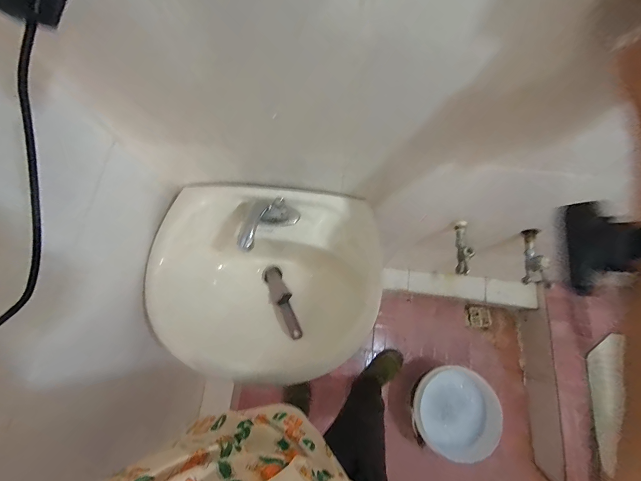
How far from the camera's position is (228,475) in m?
0.252

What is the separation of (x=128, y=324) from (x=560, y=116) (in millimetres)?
774

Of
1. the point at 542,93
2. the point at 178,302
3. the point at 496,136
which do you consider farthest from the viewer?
the point at 178,302

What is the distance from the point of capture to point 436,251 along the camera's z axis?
1206mm

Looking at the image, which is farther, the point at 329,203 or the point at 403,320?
the point at 403,320

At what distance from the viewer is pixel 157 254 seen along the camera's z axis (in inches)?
25.61

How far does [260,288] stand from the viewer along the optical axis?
73.0cm

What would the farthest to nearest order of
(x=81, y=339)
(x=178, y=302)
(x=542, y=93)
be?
1. (x=178, y=302)
2. (x=81, y=339)
3. (x=542, y=93)

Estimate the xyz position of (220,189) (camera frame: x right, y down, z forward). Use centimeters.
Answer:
(-21.1, -10.7, 65.2)

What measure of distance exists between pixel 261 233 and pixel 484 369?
1154mm

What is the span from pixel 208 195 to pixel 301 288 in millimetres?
289

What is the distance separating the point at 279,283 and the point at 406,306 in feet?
2.451

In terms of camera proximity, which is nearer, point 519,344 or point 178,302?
point 178,302

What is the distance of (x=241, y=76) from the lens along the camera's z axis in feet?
1.540

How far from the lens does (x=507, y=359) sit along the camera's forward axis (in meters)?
1.256

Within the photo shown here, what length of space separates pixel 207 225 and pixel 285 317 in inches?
10.25

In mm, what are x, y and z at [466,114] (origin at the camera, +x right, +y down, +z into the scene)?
(191, -165, 403)

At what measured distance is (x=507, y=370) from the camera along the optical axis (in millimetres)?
1231

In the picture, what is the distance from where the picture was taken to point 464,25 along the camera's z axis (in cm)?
29.2

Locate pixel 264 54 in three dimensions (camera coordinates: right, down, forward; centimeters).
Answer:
(-8.1, -27.1, 44.7)

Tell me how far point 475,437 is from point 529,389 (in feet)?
1.291

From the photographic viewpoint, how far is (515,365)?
1.246 m

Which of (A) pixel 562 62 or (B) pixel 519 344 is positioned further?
(B) pixel 519 344
